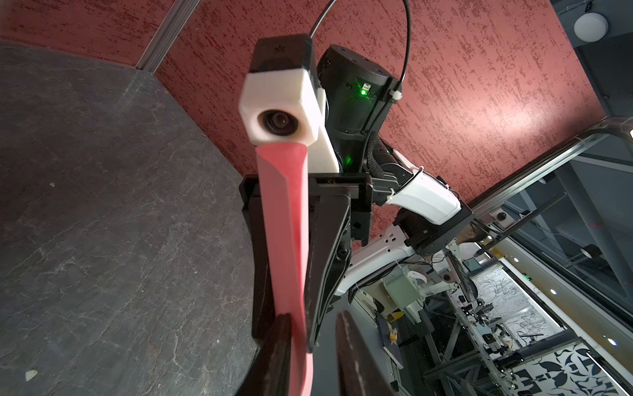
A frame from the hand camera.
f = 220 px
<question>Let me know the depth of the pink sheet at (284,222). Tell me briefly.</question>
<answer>The pink sheet at (284,222) sits about 9.3 cm away.</answer>
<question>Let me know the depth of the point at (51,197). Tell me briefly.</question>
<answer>The point at (51,197) sits about 32.6 cm away.</answer>
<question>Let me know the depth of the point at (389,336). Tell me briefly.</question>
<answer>The point at (389,336) sits about 89.5 cm away.</answer>
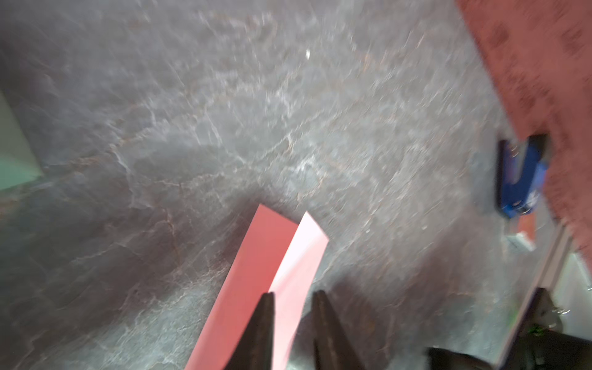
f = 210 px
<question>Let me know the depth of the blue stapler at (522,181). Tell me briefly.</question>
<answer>The blue stapler at (522,181) sits about 34.0 cm away.</answer>
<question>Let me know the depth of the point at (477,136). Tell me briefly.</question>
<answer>The point at (477,136) sits about 37.4 cm away.</answer>
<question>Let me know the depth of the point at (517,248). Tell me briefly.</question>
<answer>The point at (517,248) sits about 35.3 cm away.</answer>
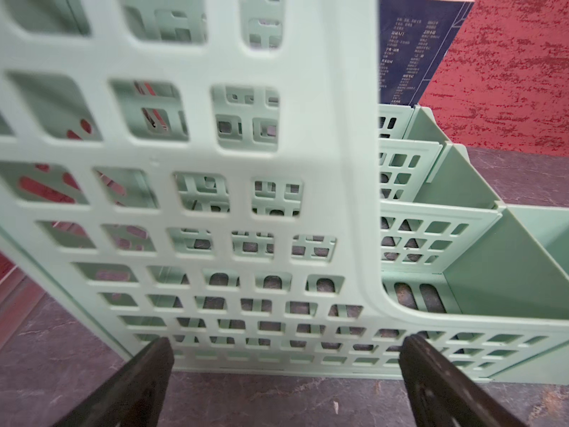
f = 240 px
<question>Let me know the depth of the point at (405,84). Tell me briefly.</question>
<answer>The point at (405,84) sits about 26.3 cm away.</answer>
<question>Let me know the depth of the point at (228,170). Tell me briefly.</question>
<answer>The point at (228,170) sits about 6.2 cm away.</answer>
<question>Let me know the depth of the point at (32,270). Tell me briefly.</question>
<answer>The point at (32,270) sits about 9.1 cm away.</answer>
